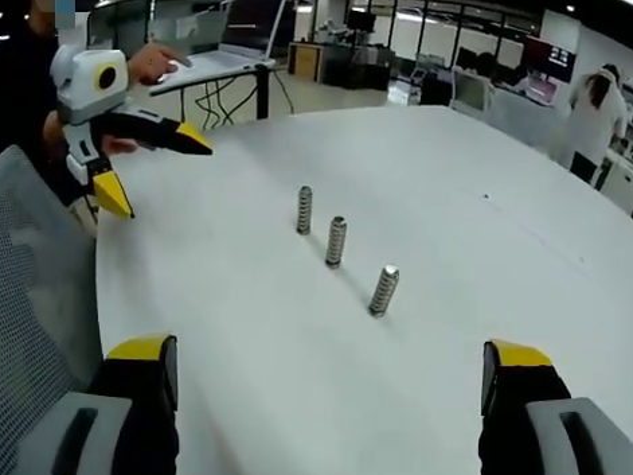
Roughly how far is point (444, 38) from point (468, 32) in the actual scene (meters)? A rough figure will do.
0.5 m

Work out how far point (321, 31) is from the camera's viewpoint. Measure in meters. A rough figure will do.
4.3 m

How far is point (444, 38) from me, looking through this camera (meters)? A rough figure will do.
4.1 m

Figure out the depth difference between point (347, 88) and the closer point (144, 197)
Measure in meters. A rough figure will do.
4.0 m

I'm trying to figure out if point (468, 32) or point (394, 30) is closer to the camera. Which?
Point (468, 32)

